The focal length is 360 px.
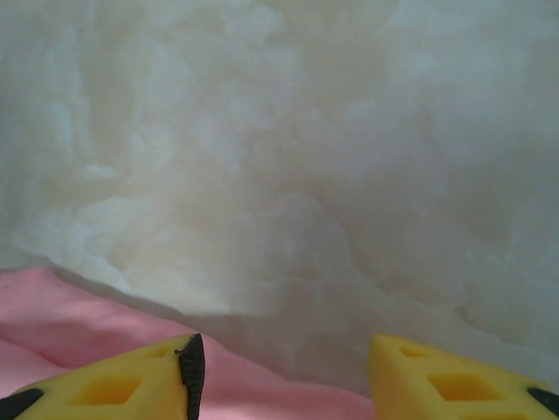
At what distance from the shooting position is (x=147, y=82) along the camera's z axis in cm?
14.7

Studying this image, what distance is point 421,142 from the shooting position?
0.114 m

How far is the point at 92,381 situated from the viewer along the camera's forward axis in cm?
6.8

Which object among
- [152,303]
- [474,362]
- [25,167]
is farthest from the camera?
[25,167]

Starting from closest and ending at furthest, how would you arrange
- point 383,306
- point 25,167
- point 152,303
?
point 383,306
point 152,303
point 25,167

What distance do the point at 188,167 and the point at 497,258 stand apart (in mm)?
109

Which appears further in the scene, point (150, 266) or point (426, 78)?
point (150, 266)

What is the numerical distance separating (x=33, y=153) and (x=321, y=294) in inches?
5.57

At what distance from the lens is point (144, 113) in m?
0.146

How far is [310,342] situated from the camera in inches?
4.59

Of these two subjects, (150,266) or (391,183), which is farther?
(150,266)

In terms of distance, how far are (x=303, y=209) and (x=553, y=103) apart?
8.2 cm

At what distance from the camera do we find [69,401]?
0.060 m

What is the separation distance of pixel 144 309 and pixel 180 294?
0.055 ft

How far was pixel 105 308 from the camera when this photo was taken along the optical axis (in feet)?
0.459

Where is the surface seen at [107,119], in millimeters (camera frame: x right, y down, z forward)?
(-73, -38, 151)

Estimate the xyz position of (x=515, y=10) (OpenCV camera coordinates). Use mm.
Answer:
(74, -62, 111)

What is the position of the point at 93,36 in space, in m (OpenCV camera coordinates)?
(-0.082, -0.076, 0.158)

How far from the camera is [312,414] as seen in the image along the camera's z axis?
11.0 cm

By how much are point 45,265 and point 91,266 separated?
24mm

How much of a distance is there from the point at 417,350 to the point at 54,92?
0.177 metres

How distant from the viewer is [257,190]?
0.128m

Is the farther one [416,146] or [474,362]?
[416,146]
